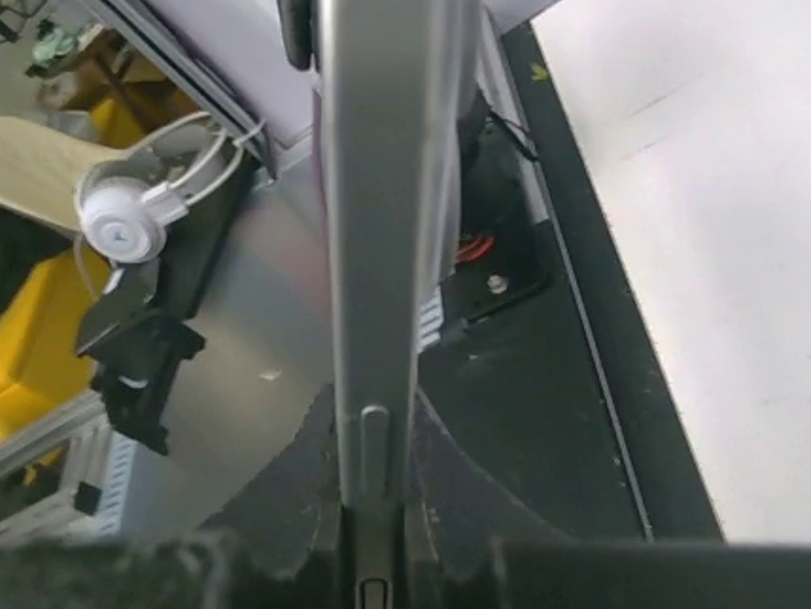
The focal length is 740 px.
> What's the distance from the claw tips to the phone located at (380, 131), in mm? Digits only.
97
